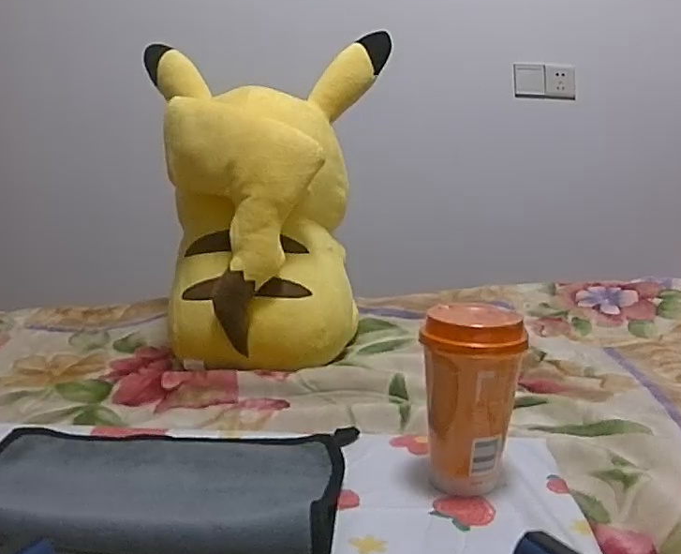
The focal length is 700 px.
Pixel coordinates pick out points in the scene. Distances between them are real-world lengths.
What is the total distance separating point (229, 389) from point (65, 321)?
1.506 feet

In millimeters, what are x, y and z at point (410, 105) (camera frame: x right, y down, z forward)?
(190, -461, 1816)

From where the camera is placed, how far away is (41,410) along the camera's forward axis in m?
0.75

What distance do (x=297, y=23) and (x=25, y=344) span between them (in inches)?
45.87

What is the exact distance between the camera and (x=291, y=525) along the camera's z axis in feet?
1.39

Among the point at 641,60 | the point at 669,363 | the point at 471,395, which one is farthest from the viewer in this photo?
the point at 641,60

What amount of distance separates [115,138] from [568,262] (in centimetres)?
130.3

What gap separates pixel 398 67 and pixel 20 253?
1.20 meters

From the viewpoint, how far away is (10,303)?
1.92m

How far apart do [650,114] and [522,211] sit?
48.0cm

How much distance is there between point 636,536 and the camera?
473mm

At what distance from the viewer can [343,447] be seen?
1.971 feet

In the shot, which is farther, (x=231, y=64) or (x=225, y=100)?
(x=231, y=64)

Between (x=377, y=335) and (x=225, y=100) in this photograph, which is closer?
(x=225, y=100)

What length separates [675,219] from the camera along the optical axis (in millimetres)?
1851

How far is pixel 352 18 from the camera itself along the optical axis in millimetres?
1770

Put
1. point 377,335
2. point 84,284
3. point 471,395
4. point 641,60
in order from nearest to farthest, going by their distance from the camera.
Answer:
1. point 471,395
2. point 377,335
3. point 641,60
4. point 84,284

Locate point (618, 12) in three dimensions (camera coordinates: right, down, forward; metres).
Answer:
(0.778, -0.757, 1.738)

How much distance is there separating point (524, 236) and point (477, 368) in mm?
1464

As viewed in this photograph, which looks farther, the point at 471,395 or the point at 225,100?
the point at 225,100

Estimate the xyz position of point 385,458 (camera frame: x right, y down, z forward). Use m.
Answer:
(0.040, 0.155, 0.580)

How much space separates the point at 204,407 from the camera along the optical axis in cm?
74.7

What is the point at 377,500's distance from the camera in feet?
1.67
